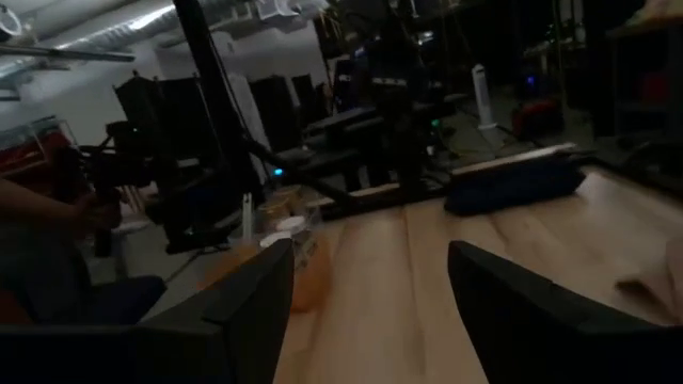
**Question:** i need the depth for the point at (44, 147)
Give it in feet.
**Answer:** about 11.9 ft

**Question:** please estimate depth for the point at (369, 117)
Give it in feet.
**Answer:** about 3.8 ft

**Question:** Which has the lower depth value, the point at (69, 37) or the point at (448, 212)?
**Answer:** the point at (448, 212)

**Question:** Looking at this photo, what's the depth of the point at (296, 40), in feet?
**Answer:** about 16.2 ft

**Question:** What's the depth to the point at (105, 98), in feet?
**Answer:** about 13.7 ft

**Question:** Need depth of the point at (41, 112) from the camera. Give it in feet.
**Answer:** about 13.6 ft

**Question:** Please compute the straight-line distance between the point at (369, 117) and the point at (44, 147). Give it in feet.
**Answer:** about 13.4 ft

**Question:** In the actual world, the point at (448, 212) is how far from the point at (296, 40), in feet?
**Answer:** about 16.1 ft

